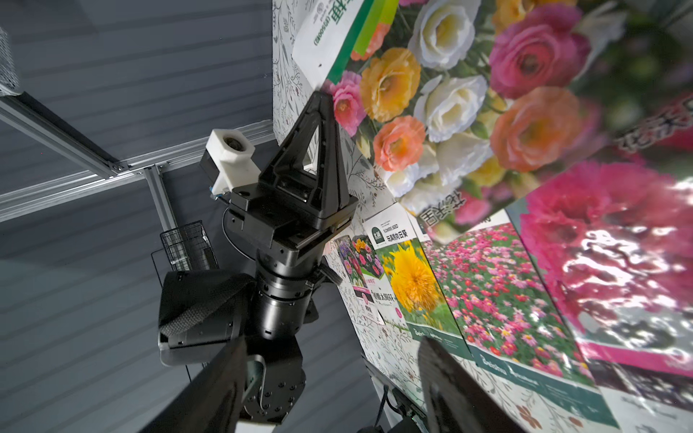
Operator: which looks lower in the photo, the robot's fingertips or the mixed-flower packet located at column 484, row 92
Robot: the robot's fingertips
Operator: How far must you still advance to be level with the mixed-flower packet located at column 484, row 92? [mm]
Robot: 104
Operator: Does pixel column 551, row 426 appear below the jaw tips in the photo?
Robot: yes
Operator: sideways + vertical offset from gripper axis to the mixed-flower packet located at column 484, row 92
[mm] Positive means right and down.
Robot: (91, -83)
